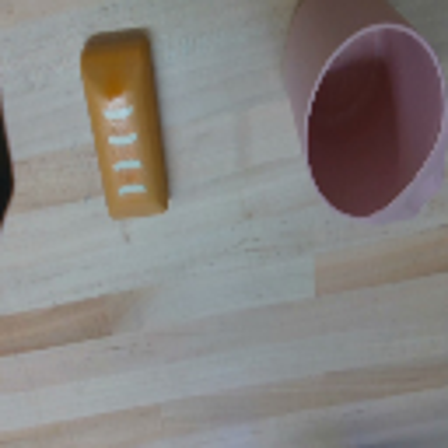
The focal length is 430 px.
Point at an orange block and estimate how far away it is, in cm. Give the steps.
Pixel: (127, 124)
Edges: (92, 128), (158, 119)
Apparent size = sqrt((158 - 92)**2 + (128 - 119)**2) = 67 px
True size ~ 4.6 cm
Distance from the camera = focal length * true size / apparent size = 430 * 4.6 / 67 = 29.5 cm
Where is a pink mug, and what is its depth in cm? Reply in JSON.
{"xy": [369, 120], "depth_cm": 31.3}
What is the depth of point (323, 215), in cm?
36.6
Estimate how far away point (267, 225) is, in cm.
36.8
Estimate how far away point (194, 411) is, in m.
0.453
